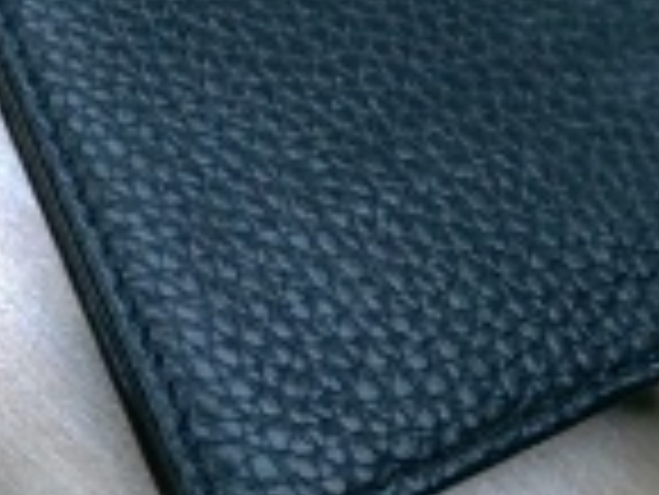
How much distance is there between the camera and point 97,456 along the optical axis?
0.102 metres

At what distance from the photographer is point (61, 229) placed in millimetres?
90

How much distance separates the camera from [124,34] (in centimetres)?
9.3

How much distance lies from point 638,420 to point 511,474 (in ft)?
0.052

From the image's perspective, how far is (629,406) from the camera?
110mm

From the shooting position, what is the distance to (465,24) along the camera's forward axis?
0.314 ft

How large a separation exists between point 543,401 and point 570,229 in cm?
1.6

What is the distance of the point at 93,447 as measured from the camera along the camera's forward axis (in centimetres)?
10.2

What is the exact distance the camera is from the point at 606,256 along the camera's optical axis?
8.8 cm

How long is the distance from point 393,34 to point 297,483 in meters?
0.043

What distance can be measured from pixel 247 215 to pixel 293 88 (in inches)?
0.53

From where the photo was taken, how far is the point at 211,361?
0.082 m

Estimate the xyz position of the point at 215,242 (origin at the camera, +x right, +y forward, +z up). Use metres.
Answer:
(-0.010, 0.086, 0.000)

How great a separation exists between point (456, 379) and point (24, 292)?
0.051 m

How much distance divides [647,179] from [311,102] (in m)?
0.031

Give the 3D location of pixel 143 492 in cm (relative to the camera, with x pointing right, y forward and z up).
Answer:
(-2.0, 10.1, -2.6)

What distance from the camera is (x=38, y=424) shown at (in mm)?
103

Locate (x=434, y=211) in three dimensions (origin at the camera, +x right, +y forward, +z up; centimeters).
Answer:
(0.9, 8.8, 0.3)

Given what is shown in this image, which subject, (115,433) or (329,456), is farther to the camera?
(115,433)
